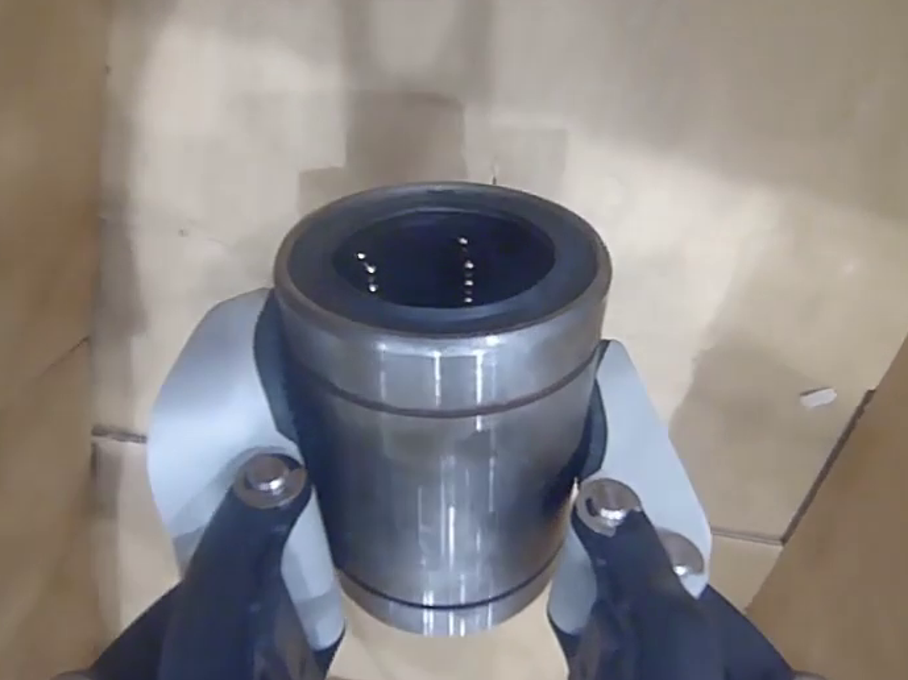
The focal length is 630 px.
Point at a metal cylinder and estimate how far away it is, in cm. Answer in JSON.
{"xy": [443, 318], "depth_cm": 8.7}
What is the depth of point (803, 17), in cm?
14.1
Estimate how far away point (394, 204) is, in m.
0.12
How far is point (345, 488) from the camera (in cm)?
10.2
